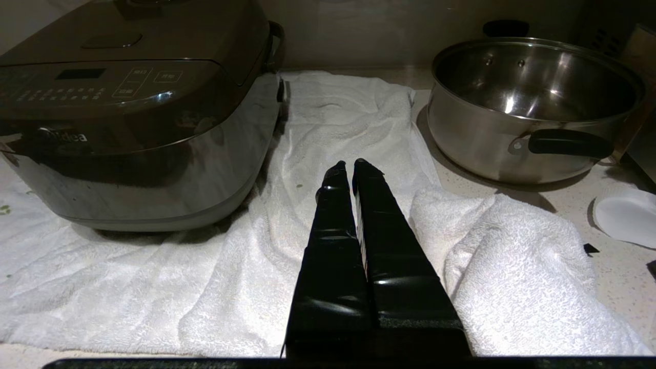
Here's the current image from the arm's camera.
Is the spot at pixel x=558, y=220 more distant from the camera than 0.13 meters?
Answer: Yes.
What's the camera depth reading for the spot at pixel x=400, y=41? Use a full sentence.
Answer: The depth of the spot at pixel x=400, y=41 is 0.629 meters.
Okay, the spot at pixel x=462, y=30 versus the spot at pixel x=595, y=316: which one's closer to the camera? Use a full sentence.
Answer: Of the spot at pixel x=462, y=30 and the spot at pixel x=595, y=316, the one in front from the camera's view is the spot at pixel x=595, y=316.
Between the spot at pixel x=558, y=220 and the spot at pixel x=350, y=14, how far is it? Use a full sentence.
Answer: A string stretched from the spot at pixel x=350, y=14 to the spot at pixel x=558, y=220 would measure 0.497 meters.
Okay, the spot at pixel x=414, y=79 versus the spot at pixel x=391, y=139: which one's closer to the camera? Use a full sentence.
Answer: From the camera's viewpoint, the closer of the spot at pixel x=414, y=79 and the spot at pixel x=391, y=139 is the spot at pixel x=391, y=139.
